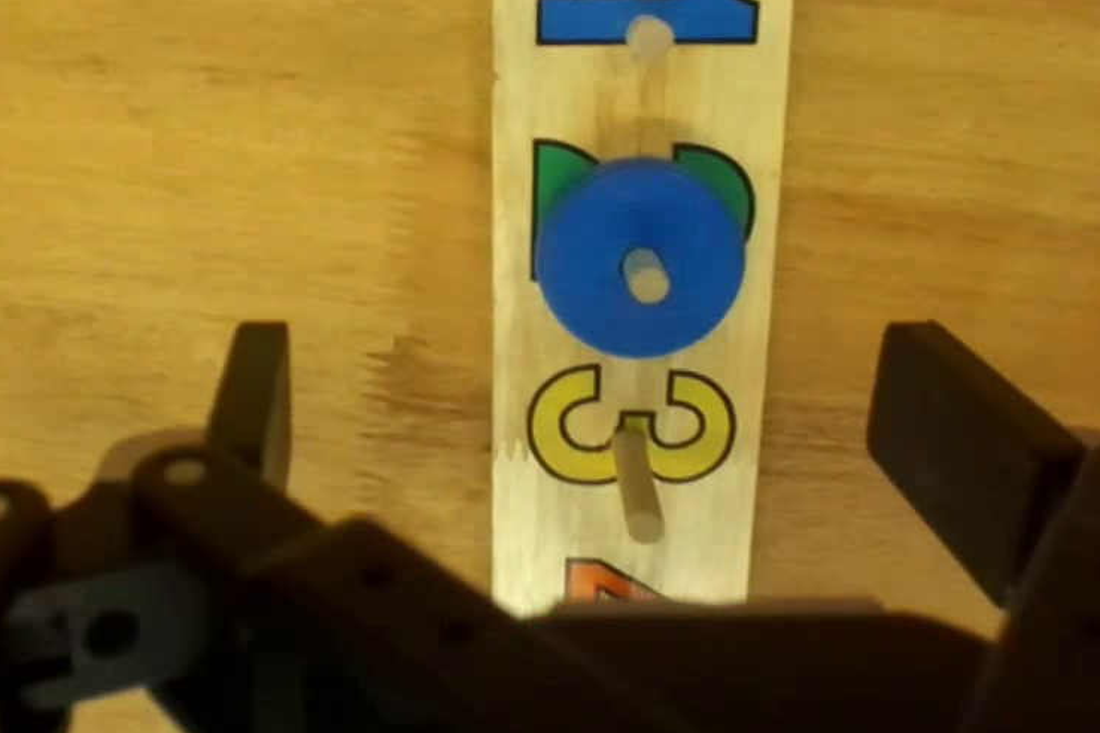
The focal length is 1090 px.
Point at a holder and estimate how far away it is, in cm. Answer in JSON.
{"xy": [585, 94], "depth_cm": 20.8}
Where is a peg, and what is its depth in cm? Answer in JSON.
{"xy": [644, 276], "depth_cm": 19.9}
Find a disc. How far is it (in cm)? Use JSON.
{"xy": [585, 249], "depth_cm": 20.2}
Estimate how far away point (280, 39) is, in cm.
21.6
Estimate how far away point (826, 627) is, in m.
0.094
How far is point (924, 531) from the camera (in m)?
0.232
